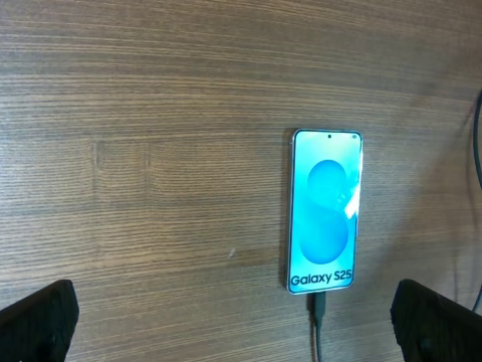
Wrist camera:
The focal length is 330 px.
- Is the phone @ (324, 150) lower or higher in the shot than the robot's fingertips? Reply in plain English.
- The phone @ (324, 150) is higher in the shot.
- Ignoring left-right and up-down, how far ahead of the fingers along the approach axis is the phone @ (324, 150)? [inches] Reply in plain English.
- Close to 7.9 inches.
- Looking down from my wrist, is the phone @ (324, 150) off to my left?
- no
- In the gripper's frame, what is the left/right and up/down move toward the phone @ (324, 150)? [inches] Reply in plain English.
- Shift 3.0 inches right and 1.1 inches down.
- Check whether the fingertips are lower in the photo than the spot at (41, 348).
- No.
